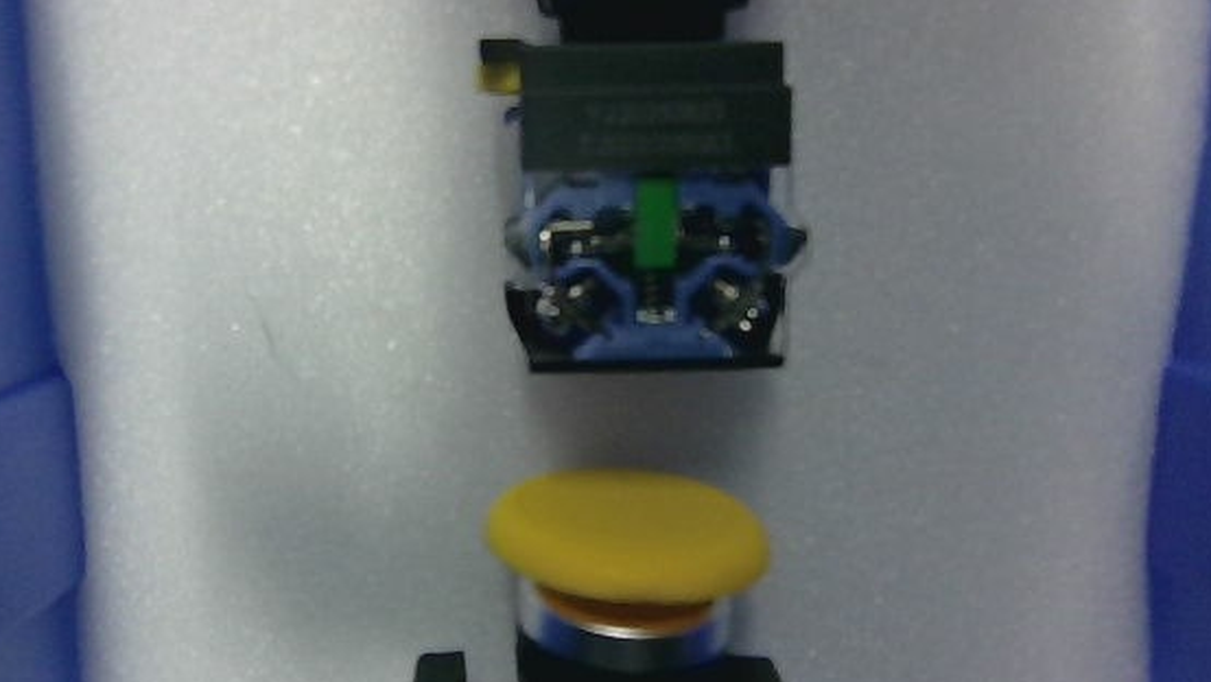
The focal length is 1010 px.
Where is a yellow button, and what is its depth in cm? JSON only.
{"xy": [628, 536], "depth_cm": 13.3}
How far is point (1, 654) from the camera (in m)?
0.138
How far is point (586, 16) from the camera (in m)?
0.122
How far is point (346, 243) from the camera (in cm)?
15.3
